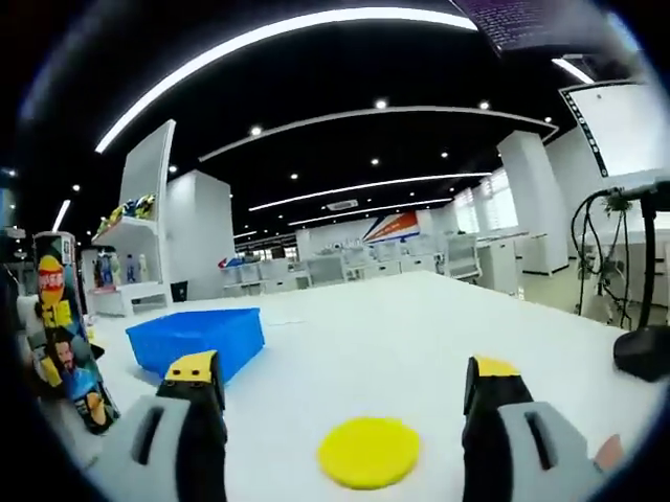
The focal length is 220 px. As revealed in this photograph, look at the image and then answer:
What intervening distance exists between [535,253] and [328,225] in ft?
14.673

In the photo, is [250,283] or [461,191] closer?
[250,283]

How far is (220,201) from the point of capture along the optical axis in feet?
10.878

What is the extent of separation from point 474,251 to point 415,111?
2206 mm

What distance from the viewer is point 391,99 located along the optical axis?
8.027 ft

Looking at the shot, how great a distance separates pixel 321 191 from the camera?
4882 millimetres

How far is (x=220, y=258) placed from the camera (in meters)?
3.062

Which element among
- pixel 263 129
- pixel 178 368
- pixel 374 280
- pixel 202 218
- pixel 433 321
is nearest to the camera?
pixel 178 368

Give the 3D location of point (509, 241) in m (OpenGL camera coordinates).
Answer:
(2.114, 0.138, -2.298)

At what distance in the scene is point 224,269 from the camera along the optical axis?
2648mm

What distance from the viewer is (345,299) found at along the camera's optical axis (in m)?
0.722

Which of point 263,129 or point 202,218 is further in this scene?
point 202,218

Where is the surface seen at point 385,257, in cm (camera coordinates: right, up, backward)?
(45.1, -7.0, -249.6)

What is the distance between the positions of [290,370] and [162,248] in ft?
4.402

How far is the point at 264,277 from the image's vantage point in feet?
8.726

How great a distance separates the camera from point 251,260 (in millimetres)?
2751

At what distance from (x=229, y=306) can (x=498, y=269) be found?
2.747 meters

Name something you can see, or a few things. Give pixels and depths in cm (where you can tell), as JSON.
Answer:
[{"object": "yellow lid", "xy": [369, 452]}, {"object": "box", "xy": [197, 340], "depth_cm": 20.2}, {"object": "chip container", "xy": [63, 324]}]
